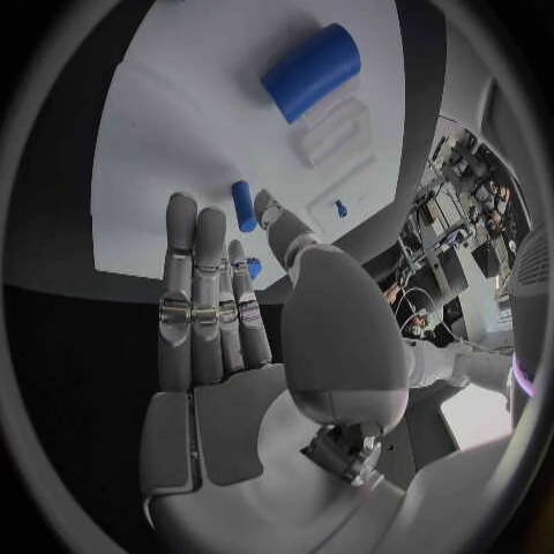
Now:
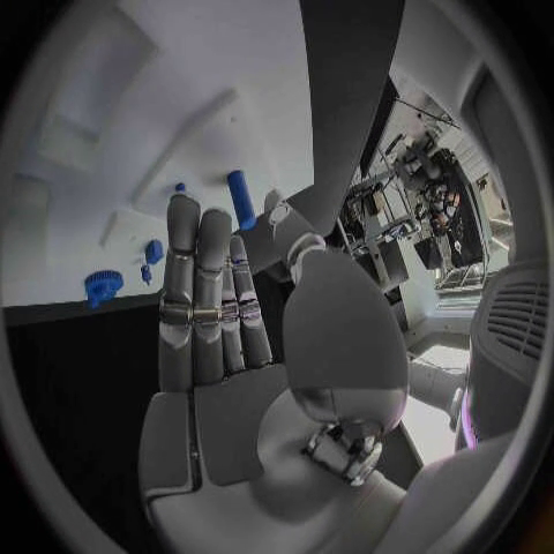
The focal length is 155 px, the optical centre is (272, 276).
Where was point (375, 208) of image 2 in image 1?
[430, 217]
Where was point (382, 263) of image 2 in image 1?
[442, 274]
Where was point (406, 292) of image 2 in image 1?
[465, 304]
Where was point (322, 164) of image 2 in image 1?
[399, 189]
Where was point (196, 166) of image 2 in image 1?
[348, 193]
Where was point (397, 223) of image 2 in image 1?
[452, 229]
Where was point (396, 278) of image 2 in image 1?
[456, 289]
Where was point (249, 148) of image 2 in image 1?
[371, 184]
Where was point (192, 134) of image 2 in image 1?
[354, 176]
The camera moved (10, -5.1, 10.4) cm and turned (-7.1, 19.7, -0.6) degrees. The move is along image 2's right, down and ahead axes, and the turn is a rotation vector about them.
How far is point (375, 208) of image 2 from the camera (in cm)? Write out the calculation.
Match in image 1: (430, 217)
Lens distortion: too large to triangulate
Depth by eye ≈ 111.4 cm
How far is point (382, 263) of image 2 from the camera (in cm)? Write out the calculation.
Match in image 1: (442, 274)
Lens distortion: too large to triangulate
Depth by eye ≈ 106.3 cm
